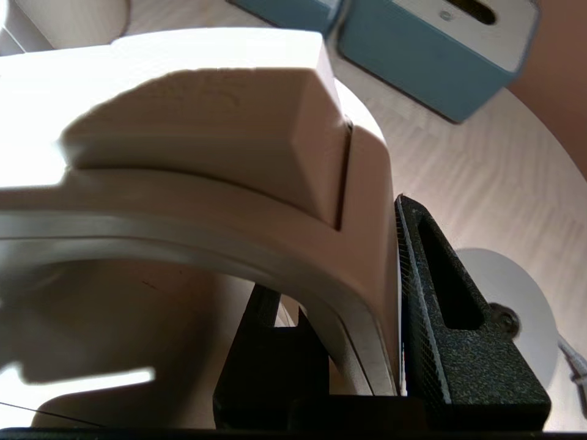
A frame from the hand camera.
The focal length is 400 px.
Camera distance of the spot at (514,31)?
Close to 14 inches.
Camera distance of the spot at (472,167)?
Close to 16 inches.
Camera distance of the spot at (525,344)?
Close to 13 inches.
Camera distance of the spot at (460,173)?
Close to 16 inches.
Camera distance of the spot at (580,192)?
Close to 17 inches.
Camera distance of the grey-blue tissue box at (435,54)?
Close to 14 inches.
